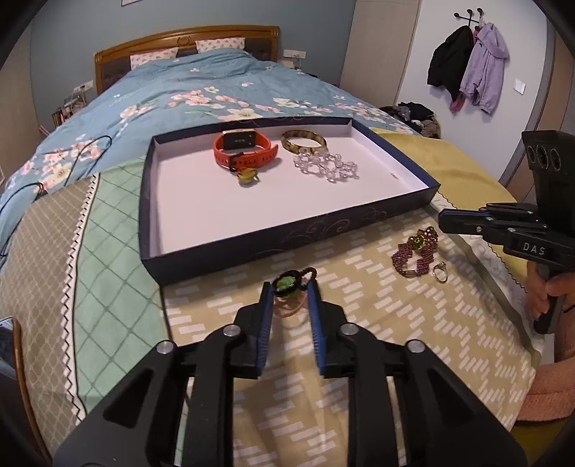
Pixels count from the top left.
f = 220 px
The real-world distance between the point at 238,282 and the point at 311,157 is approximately 0.18 metres.
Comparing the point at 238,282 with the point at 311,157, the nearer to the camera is the point at 238,282.
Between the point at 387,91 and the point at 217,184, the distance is 2.19 metres.
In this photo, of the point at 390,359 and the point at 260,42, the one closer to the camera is the point at 390,359.
